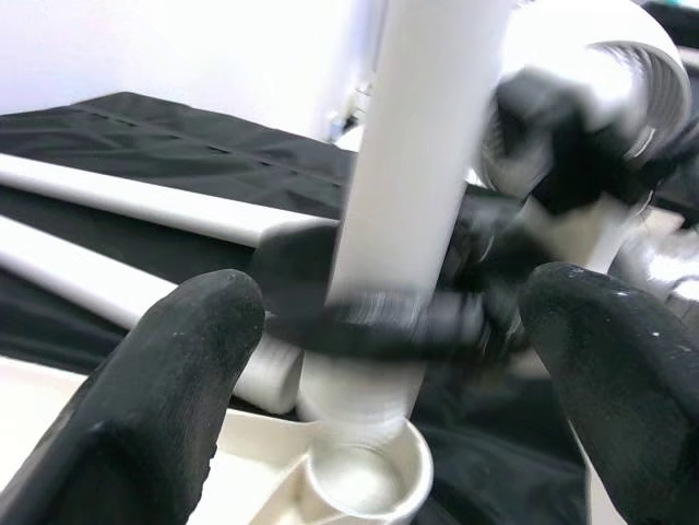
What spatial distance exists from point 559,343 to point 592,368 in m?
0.010

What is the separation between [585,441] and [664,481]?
2.0cm

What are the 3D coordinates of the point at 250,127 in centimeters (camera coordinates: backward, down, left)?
(-69.9, -21.2, 16.4)

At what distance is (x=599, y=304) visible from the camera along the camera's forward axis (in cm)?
7.5

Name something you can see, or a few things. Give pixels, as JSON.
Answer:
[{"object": "corner socket", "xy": [367, 481]}]

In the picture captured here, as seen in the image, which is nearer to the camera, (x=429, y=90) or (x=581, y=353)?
(x=581, y=353)

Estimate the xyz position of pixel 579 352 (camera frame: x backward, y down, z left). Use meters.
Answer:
(-0.078, 0.016, -0.040)

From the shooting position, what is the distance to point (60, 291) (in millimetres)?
273

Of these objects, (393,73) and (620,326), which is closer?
(620,326)

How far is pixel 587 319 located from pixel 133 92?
949 mm

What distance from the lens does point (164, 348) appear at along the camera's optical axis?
64 millimetres

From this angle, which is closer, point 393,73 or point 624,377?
point 624,377

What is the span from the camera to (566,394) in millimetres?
84

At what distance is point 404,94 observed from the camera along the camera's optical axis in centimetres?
12.2

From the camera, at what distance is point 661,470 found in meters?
0.060

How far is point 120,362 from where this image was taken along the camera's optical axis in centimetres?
6.1

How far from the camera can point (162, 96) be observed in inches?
34.81

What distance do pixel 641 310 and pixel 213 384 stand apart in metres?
0.070
